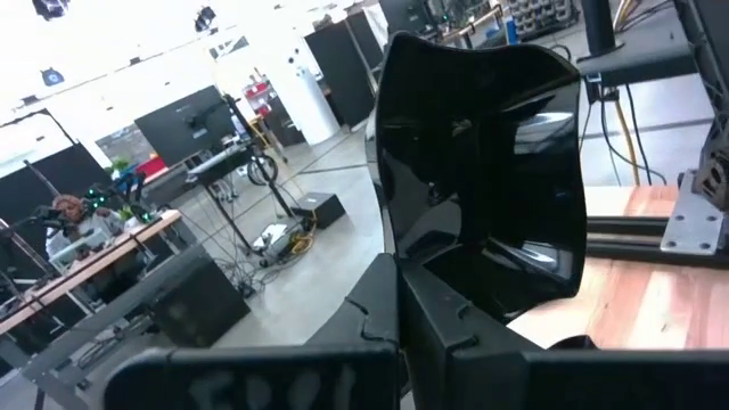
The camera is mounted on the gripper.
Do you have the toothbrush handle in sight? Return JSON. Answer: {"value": false}
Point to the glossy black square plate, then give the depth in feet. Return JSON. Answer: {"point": [490, 171], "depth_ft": 0.5}
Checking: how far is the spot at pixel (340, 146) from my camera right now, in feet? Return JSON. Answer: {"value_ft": 18.2}
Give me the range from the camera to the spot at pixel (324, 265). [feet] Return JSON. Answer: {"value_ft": 9.4}
